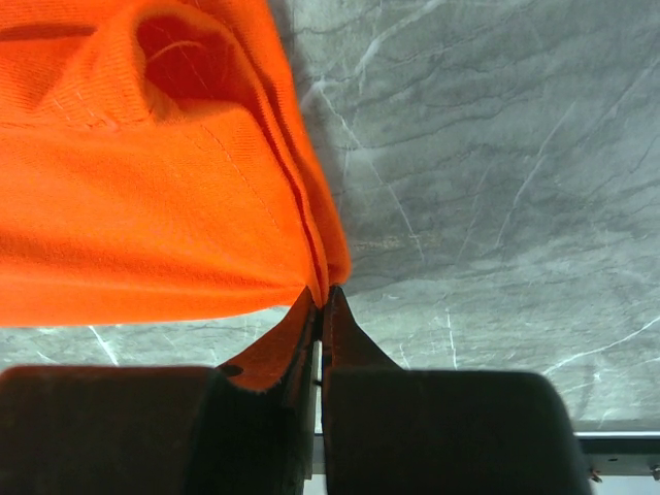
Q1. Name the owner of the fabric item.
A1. Can't tell from the photo

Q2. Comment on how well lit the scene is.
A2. The surface and fabric are brightly lit, while the gripper looks dark.

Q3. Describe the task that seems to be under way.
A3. Gripping or folding a piece of fabric

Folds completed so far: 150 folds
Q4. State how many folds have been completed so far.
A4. 150 folds have been completed so far.

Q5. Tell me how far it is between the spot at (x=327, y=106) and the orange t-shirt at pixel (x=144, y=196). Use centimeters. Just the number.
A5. 5.8

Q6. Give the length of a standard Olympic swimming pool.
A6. 50 metres

